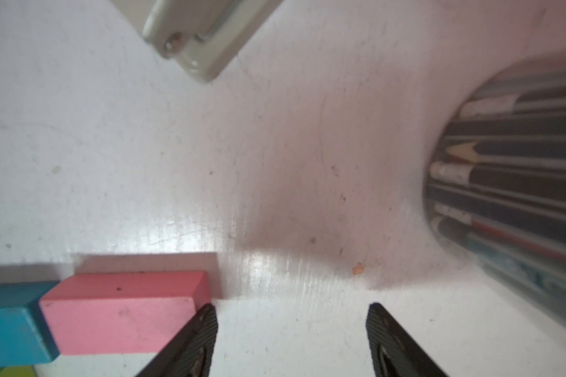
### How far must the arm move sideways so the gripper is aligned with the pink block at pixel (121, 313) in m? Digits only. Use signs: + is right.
-0.070

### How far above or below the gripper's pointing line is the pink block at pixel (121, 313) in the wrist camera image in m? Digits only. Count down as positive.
-0.009

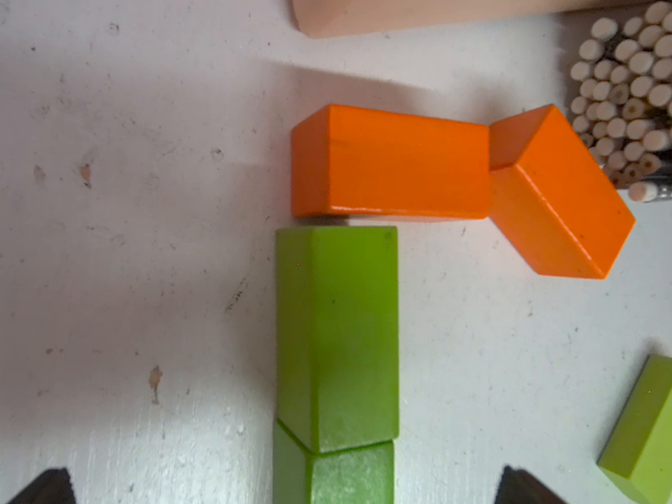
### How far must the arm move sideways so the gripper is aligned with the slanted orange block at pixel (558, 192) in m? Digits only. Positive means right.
+0.099

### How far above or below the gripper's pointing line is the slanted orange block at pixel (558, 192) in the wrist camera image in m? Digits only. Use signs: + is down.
-0.033

